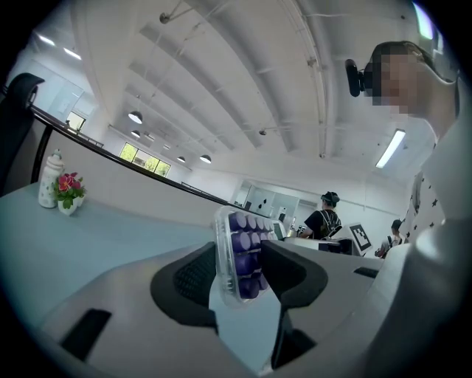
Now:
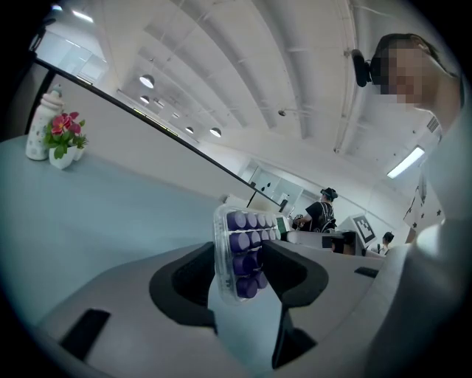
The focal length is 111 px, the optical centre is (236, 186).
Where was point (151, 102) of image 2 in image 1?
[142, 136]
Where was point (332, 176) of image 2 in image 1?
[323, 181]
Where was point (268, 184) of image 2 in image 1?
[264, 201]
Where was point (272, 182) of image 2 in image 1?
[268, 198]
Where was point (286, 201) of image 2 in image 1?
[284, 215]
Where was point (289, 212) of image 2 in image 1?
[290, 224]
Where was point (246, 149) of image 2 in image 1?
[237, 171]
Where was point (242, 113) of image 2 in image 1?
[228, 137]
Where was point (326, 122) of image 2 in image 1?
[306, 131]
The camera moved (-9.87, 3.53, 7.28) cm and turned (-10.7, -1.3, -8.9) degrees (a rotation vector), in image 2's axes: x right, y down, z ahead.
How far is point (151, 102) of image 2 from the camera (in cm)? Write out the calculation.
In image 1: (142, 136)
Lens distortion: too large to triangulate
Estimated depth ≈ 361.7 cm
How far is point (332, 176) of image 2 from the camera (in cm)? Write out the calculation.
In image 1: (323, 181)
Lens distortion: too large to triangulate
Estimated depth ≈ 263.7 cm
